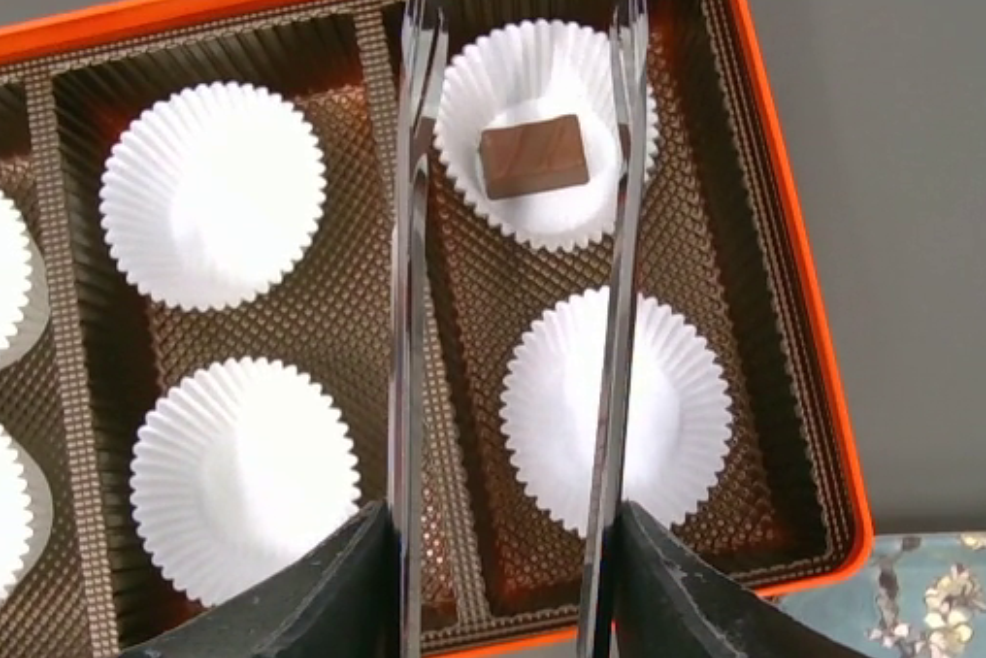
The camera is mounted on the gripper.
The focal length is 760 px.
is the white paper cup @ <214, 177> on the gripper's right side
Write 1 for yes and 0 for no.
0
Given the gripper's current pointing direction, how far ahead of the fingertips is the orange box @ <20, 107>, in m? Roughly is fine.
0.15
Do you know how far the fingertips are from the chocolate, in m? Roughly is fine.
0.14
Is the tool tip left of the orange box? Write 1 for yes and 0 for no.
0
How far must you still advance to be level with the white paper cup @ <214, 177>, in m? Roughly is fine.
0.13
